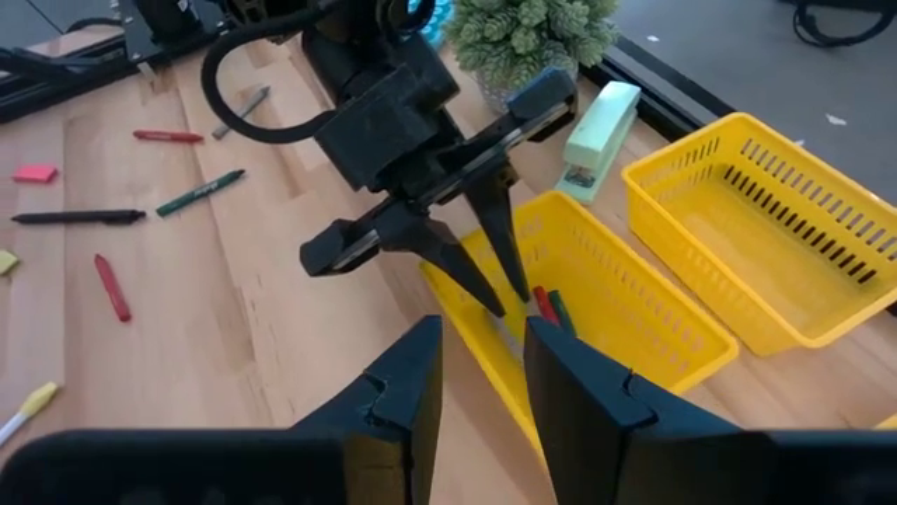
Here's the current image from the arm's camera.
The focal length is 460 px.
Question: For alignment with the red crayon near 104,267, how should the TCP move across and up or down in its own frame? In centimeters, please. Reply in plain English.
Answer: The alignment correction needed for the red crayon near 104,267 in the tool frame is 31.0 centimetres left and 9.3 centimetres down.

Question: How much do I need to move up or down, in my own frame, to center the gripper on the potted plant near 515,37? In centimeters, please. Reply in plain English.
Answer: Seen from the wrist camera, the potted plant near 515,37 sits off the gripper axis vertically, at 9.0 centimetres up.

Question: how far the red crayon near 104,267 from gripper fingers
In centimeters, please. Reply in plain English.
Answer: The Euclidean distance from the gripper fingertips to the red crayon near 104,267 is 42.2 centimetres.

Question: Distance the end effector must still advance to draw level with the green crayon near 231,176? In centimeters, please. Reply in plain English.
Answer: The fingertips would draw level with the green crayon near 231,176 after a forward move of 34.0 centimetres.

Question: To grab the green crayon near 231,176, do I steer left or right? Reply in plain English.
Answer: The green crayon near 231,176 is positioned to the gripper's left.

